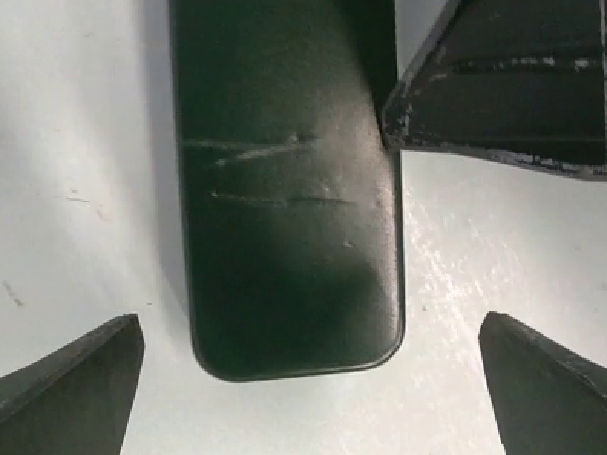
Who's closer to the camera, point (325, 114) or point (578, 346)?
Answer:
point (325, 114)
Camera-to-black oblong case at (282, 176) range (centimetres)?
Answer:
approximately 18.5 cm
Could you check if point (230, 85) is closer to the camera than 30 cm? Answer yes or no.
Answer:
yes
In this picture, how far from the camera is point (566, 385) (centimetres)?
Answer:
approximately 9.7 cm
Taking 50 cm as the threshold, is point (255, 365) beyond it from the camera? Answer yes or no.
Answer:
no
